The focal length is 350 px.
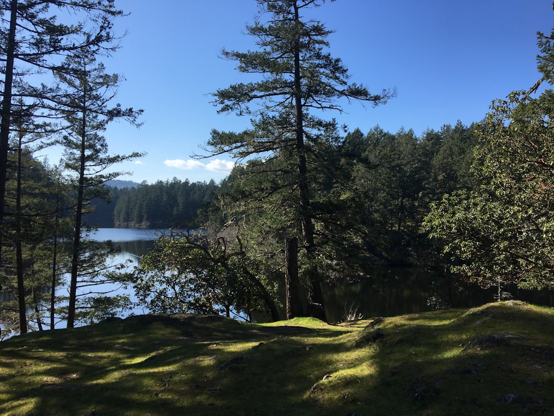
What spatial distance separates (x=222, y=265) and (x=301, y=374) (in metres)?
11.2

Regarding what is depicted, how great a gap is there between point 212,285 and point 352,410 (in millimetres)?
12257

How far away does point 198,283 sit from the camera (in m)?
16.6

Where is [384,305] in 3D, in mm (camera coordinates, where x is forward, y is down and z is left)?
(26797, 7419, -8241)

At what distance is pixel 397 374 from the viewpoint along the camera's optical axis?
5.08m

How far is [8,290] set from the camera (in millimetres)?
21594

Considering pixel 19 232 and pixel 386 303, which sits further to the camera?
pixel 386 303

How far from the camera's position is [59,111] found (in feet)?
34.4

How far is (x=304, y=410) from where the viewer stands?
15.7ft

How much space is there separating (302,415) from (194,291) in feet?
42.3

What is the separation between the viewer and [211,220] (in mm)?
16750

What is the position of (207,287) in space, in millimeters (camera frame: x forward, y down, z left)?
(16469, 3741, 3260)

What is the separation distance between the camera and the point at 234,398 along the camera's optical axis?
217 inches

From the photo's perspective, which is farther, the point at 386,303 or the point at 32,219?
the point at 386,303

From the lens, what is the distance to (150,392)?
19.7ft

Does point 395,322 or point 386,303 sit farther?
point 386,303

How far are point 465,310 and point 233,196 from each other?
31.9ft

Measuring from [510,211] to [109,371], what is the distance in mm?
9609

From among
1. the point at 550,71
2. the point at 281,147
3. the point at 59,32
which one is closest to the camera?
the point at 550,71

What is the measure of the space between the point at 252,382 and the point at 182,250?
11.5 m

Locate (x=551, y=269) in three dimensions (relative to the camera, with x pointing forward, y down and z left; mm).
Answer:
(8227, 1436, -6436)

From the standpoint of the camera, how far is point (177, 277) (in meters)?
16.9

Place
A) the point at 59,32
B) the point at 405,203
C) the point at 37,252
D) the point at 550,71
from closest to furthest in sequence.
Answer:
the point at 550,71, the point at 59,32, the point at 37,252, the point at 405,203
